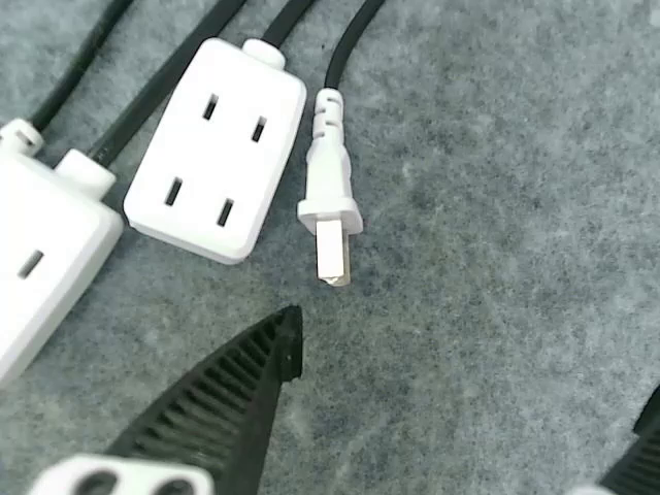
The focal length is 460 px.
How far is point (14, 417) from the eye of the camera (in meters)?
0.11

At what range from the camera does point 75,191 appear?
104 mm

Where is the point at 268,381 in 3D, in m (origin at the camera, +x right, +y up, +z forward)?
(-0.015, -0.029, 0.101)

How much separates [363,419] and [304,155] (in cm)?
7.7

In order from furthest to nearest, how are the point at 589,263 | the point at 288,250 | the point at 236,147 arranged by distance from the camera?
the point at 589,263
the point at 288,250
the point at 236,147

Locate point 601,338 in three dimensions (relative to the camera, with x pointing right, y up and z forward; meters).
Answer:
(0.085, -0.030, 0.152)

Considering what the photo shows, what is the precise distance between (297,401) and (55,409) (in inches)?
2.39

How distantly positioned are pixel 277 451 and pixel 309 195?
7.0 centimetres

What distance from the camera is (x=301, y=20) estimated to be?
133 millimetres

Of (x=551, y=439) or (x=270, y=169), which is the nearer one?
(x=270, y=169)

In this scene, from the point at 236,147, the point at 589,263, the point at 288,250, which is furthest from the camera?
the point at 589,263

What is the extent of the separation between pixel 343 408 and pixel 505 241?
7.1cm

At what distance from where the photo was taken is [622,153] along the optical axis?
0.16 meters

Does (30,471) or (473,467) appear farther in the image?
(473,467)

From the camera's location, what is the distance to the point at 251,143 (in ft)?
0.36

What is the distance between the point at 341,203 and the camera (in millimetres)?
114

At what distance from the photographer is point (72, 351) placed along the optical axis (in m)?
0.12

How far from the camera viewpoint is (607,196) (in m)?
0.15

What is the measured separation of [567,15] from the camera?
154 mm

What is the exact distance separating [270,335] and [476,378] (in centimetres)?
6.7

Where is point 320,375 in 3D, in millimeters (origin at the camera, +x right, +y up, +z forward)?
(-6, -36, 131)

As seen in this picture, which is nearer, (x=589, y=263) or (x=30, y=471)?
(x=30, y=471)

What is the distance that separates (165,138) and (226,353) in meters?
0.05
